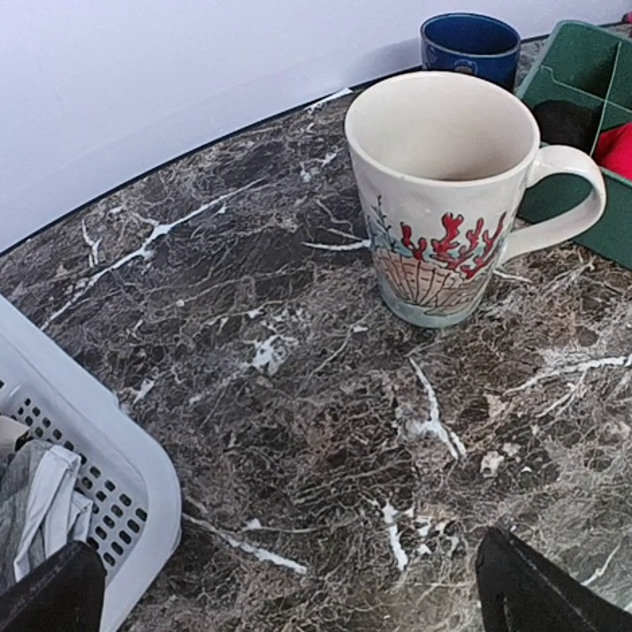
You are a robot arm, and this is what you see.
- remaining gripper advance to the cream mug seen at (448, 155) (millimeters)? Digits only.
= 197
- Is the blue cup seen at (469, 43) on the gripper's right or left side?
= right
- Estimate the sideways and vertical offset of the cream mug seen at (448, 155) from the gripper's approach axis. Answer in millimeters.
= right: 93, then up: 78
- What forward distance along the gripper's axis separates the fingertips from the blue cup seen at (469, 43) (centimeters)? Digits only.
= 37.0
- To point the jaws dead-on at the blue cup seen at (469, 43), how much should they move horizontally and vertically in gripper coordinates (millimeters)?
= right: 174, then up: 185
